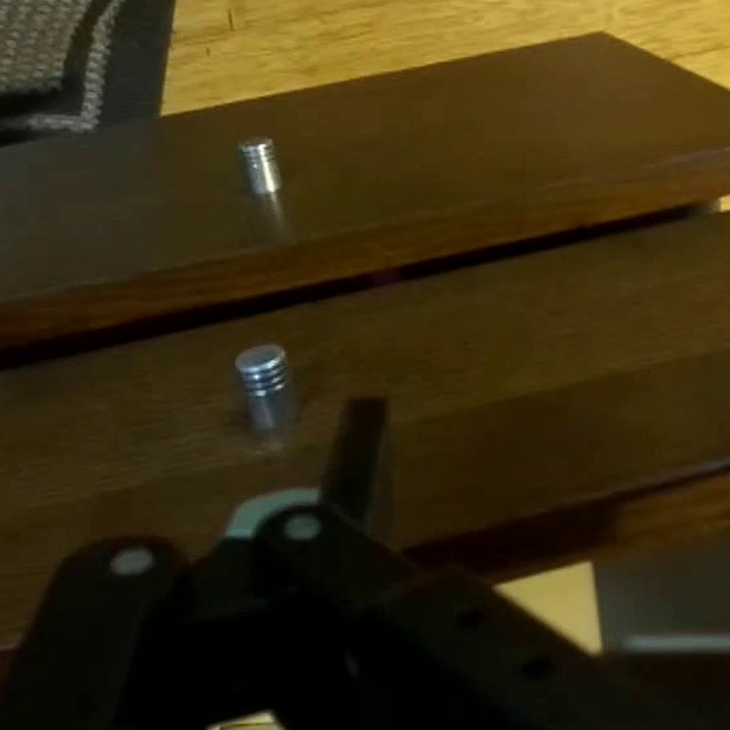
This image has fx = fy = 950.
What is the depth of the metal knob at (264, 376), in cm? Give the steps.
True size ≈ 2.0 cm
Edge pixels: (257, 347), (278, 426)
Size in the image = √((278 − 257)² + (426 − 347)²) = 82 px
Depth = focal length × true size / size in the image = 950 × 2.0 / 82 = 23.2 cm
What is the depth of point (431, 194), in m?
0.299
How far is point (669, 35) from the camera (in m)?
1.299
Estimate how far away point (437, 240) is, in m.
0.285
